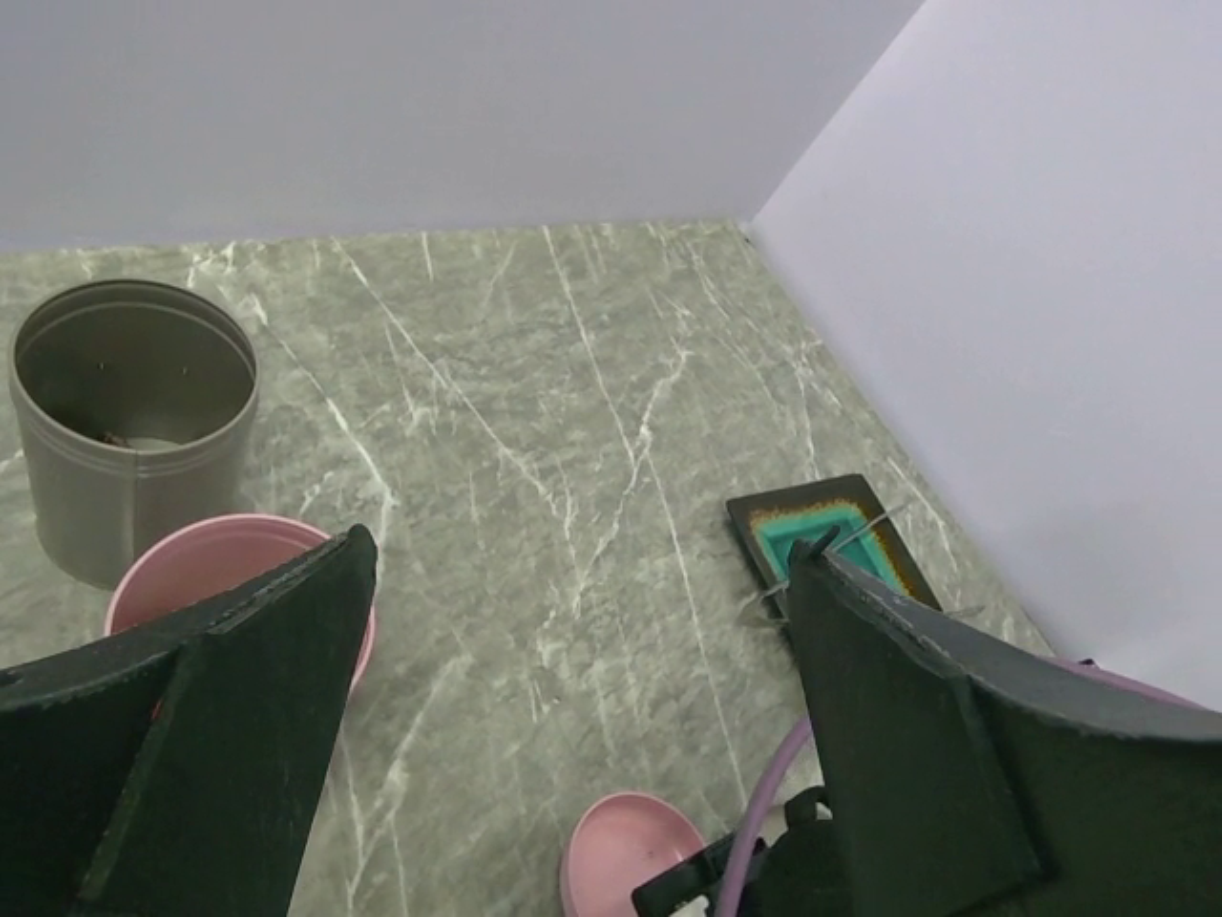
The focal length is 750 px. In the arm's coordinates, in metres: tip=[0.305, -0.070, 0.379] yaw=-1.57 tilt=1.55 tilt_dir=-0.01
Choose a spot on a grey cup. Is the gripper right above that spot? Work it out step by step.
Grey cup: pixel (134, 409)
Spot straight below the gripper: (306, 861)
Offset right in the picture ≈ -0.168 m
Offset up in the picture ≈ 0.227 m
Picture right, in the arm's axes = (cos(yaw), sin(yaw)) = (cos(-1.57), sin(-1.57)) = (0.001, -1.000)
Picture up, in the arm's axes = (-sin(yaw), cos(yaw)) = (1.000, 0.001)
Move = offset right · picture right + offset up · picture up = -0.168 · (0.001, -1.000) + 0.227 · (1.000, 0.001) = (0.227, 0.168) m
Goal = tip + move = (0.305, -0.070) + (0.227, 0.168) = (0.532, 0.098) m
Length of the move = √(0.227² + 0.168²) = 0.282 m
Lined up (within 0.02 m)? 0.282 ≥ 0.02, so no
